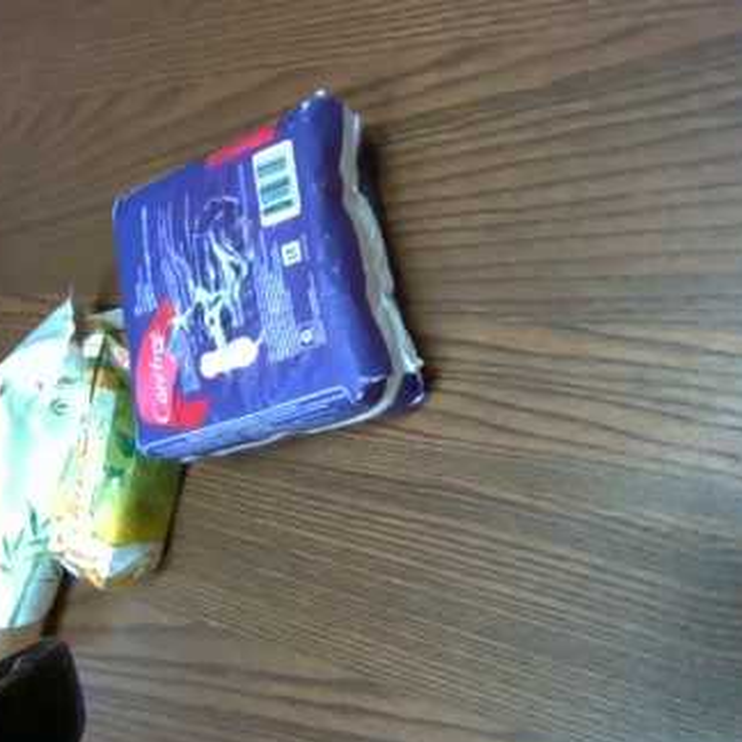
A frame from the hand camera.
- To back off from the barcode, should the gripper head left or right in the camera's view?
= right
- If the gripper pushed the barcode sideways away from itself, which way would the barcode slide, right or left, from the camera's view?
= left
